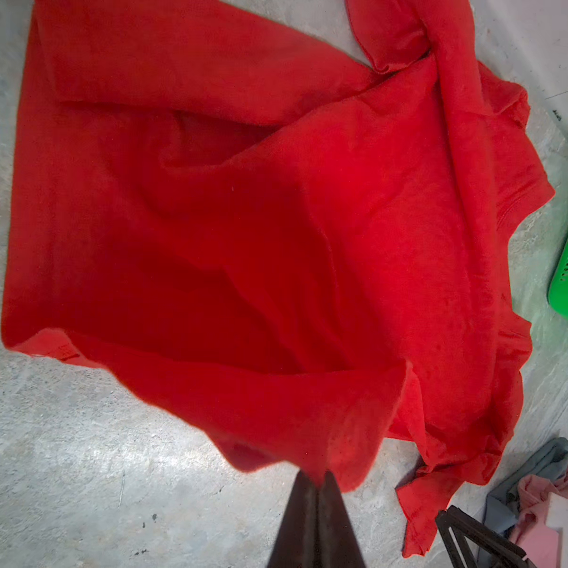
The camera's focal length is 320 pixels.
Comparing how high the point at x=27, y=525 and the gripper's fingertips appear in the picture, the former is lower.
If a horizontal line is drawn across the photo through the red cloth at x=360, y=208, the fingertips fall below it.
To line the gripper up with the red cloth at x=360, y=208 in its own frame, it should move 0.045 m to the right and 0.030 m up.
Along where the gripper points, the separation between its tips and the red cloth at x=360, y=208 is 0.216 m.
